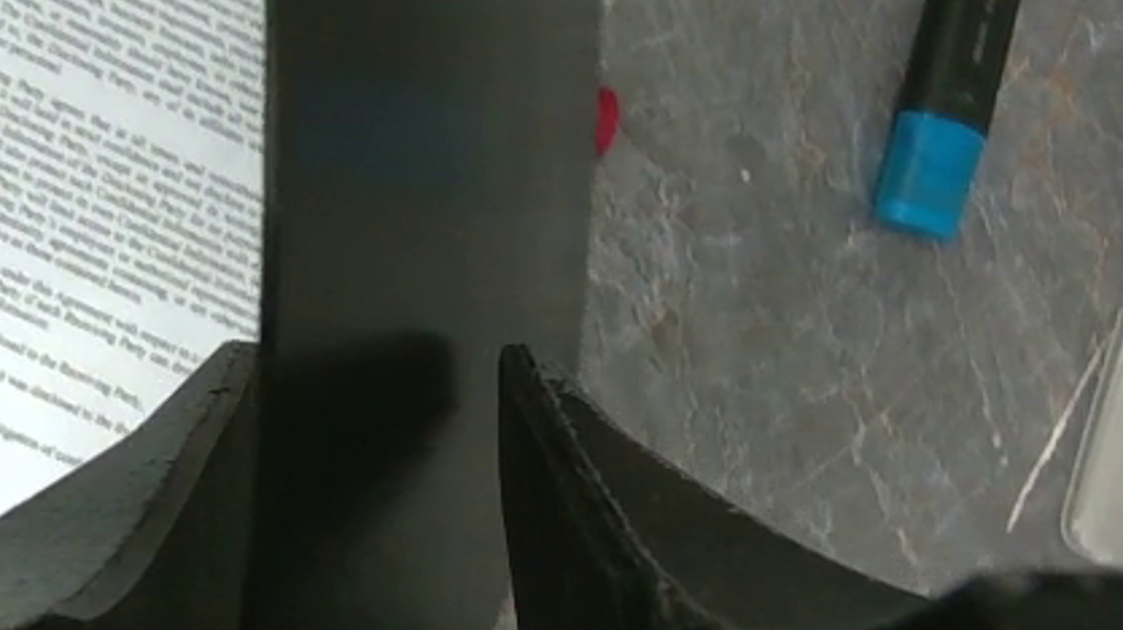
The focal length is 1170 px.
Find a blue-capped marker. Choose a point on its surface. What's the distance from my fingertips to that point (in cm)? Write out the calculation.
Where the fingertips would meet: pixel (382, 366), depth: about 15.0 cm
Blue-capped marker: pixel (943, 111), depth: about 33.6 cm
Forward = object depth - fingertip depth = 33.6 - 15.0 = 18.6 cm
Right of the fingertips: about 16.0 cm
Down from the fingertips: about -5.3 cm
Straight-line distance = sqrt(forward^2 + right^2 + down^2) = sqrt(18.6^2 + 16.0^2 + (-5.3)^2) = 25.1 cm
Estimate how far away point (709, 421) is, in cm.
34.6
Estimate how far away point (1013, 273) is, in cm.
35.7
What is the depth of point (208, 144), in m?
0.323
